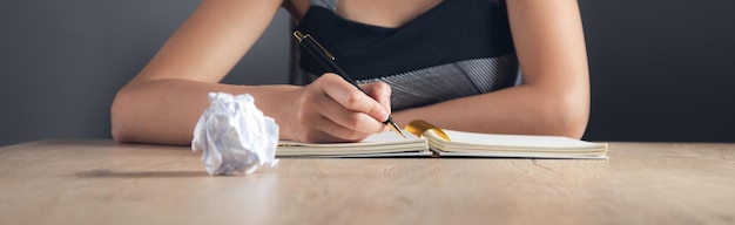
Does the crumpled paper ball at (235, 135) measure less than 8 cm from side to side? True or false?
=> true
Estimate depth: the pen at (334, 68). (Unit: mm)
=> 1388
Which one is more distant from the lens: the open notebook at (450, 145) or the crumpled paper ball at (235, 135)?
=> open notebook
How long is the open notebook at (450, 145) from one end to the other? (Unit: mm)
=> 273
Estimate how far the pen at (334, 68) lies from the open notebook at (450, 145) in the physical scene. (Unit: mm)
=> 164
